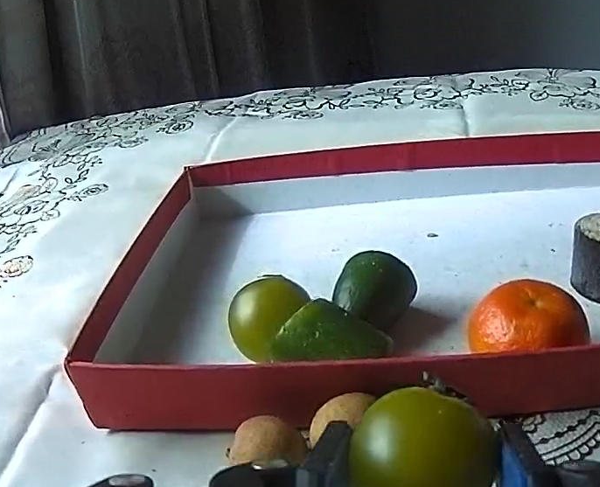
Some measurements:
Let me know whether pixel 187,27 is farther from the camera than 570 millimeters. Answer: yes
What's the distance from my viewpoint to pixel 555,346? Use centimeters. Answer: 20.3 centimeters
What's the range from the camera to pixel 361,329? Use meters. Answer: 0.224 meters
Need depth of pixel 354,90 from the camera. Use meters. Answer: 0.623 meters
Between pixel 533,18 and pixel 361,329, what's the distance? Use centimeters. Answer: 108.2 centimeters
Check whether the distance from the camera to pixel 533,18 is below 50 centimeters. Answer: no
